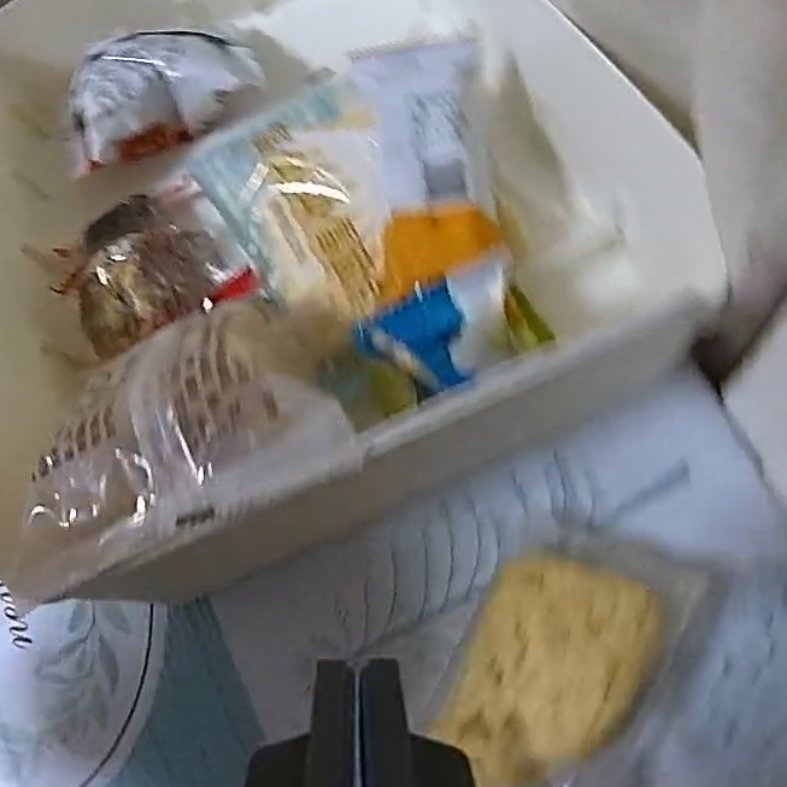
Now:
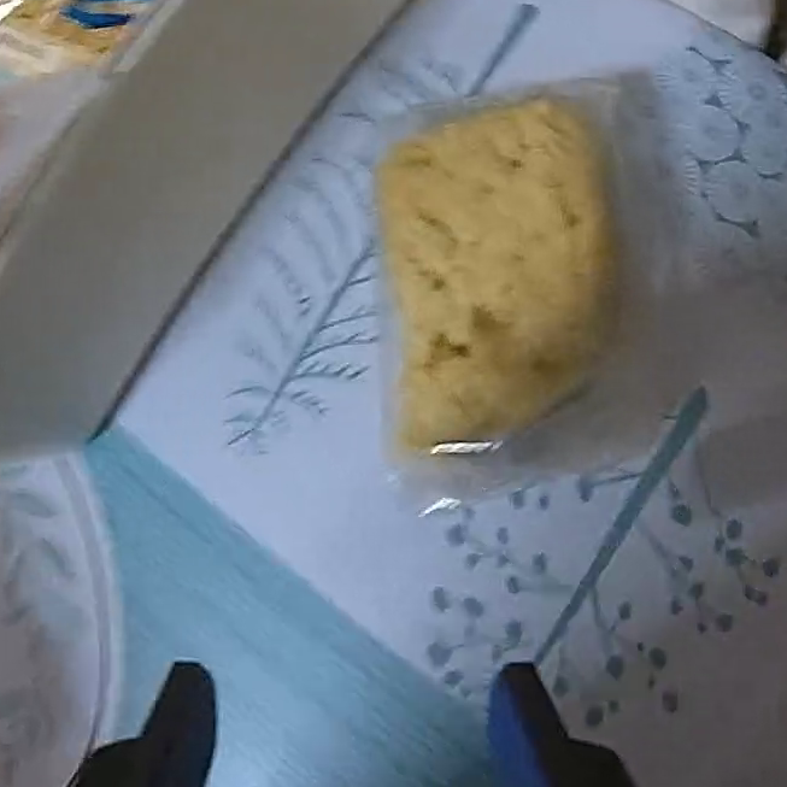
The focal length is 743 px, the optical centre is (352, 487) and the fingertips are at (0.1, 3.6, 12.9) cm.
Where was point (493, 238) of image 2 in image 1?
[550, 675]
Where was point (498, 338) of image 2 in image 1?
[513, 741]
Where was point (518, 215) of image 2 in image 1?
[577, 670]
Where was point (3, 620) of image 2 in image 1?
[36, 672]
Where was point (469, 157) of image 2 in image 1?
[570, 602]
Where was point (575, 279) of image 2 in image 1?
[586, 736]
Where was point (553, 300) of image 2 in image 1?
[562, 743]
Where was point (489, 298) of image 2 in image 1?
[524, 712]
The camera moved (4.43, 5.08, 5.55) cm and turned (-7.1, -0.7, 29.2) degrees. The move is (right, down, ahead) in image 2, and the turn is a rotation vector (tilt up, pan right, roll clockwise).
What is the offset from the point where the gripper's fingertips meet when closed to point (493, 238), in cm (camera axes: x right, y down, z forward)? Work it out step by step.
Match in image 1: (550, 675)
Lens distortion: too large to triangulate
Depth by eye ≈ 16.2 cm
Right of the camera ≈ 3.2 cm
Down from the camera ≈ -5.7 cm
Offset = (right, down, depth) - fingertips = (3.2, -5.7, 16.2) - (0.1, 3.6, 12.9) = (3.1, -9.3, 3.3) cm
Between the fingers? no
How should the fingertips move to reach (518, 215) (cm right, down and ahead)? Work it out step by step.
Match in image 1: (577, 670)
Lens distortion: too large to triangulate
Depth by eye ≈ 15.9 cm
Right of the camera ≈ 3.8 cm
Down from the camera ≈ -6.2 cm
Offset = (right, down, depth) - fingertips = (3.8, -6.2, 15.9) - (0.1, 3.6, 12.9) = (3.7, -9.8, 3.0) cm
Between the fingers? no
